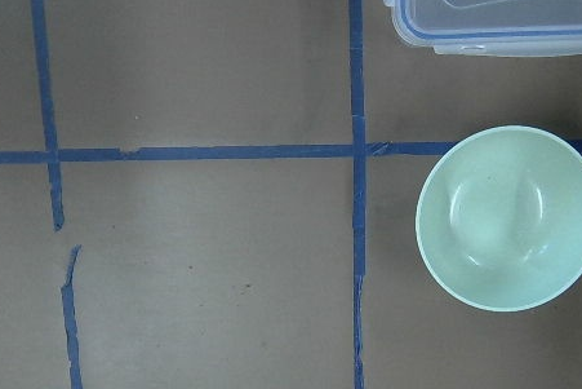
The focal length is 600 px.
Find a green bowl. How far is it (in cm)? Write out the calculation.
Location: (509, 213)
Edge pixels: (509, 127), (509, 310)
Span in the image = 310 - 127 = 183 px
Real span ≈ 13.3 cm
Distance from the camera = focal length × real span / span in the image = 600 × 13.3 / 183 = 43.6 cm
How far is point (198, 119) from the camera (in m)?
0.470
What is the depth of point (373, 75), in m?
0.463
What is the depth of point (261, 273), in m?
0.494
